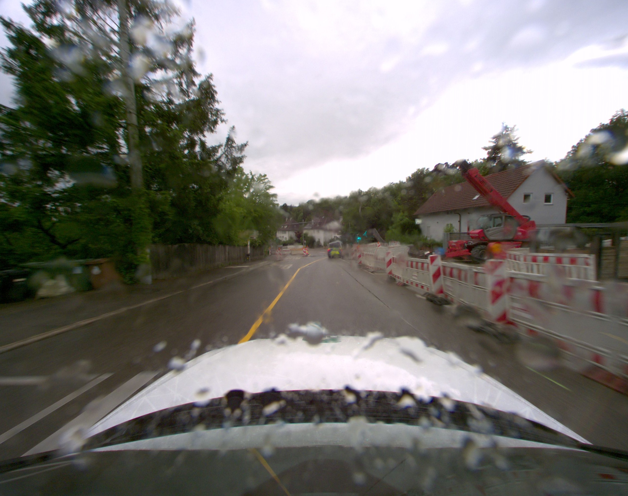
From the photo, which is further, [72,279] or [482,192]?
[482,192]

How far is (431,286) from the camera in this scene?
275 inches

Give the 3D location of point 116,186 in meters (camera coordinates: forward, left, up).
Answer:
(9.32, 8.01, 2.37)

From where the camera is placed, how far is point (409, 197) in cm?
4304

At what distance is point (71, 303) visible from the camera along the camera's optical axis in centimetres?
643

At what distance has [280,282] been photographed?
419 inches

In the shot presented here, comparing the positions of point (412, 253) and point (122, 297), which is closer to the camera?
point (122, 297)

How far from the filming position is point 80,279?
8005mm

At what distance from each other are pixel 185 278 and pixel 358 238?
40.3 m

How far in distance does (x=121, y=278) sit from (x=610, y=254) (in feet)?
73.7

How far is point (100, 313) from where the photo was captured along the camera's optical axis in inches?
216

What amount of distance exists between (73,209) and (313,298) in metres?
9.57

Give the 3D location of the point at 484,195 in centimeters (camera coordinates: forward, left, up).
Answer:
(1581, -1118, 339)

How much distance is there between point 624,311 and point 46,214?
1432cm

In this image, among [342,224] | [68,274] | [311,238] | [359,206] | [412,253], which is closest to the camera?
[68,274]

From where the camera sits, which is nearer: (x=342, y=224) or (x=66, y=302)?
(x=66, y=302)

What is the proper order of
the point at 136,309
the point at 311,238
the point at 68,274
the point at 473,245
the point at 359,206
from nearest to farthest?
the point at 136,309 → the point at 68,274 → the point at 473,245 → the point at 359,206 → the point at 311,238

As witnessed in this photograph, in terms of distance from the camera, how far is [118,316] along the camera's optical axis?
5564mm

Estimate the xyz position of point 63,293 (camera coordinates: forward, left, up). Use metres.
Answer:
(7.70, 8.35, -1.51)

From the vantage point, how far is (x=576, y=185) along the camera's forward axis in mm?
39518

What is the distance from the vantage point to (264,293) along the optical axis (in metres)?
8.12

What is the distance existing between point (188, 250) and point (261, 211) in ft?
48.9

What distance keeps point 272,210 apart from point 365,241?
24.4 metres
